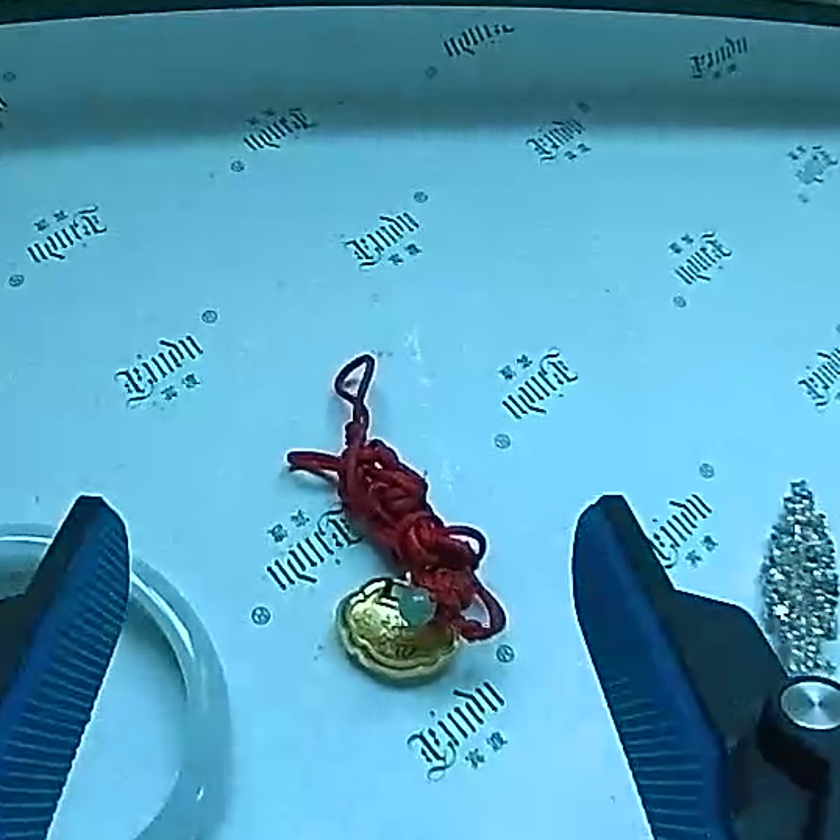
1. teleop here, will the gold charm at pixel x=392, y=636 fit between the pads at 3cm open? Return JSON.
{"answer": true}
2. Is the gold charm at pixel x=392, y=636 or is the shallow white tray the farther one from the camera? Return JSON.
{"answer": "shallow white tray"}
